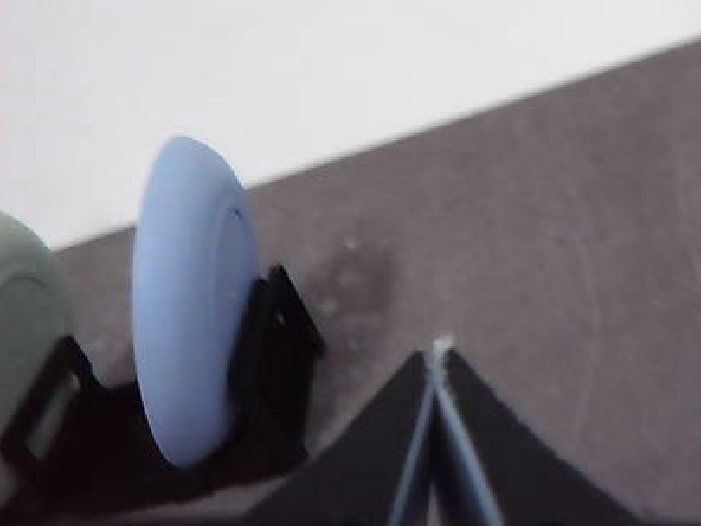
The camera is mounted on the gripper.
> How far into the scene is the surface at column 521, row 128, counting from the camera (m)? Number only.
0.731
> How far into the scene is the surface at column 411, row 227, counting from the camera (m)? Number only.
0.663
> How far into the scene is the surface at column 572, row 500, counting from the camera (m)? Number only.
0.083
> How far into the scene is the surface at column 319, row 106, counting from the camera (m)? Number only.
0.803
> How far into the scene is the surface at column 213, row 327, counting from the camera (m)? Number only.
0.440
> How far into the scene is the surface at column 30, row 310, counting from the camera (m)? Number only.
0.545
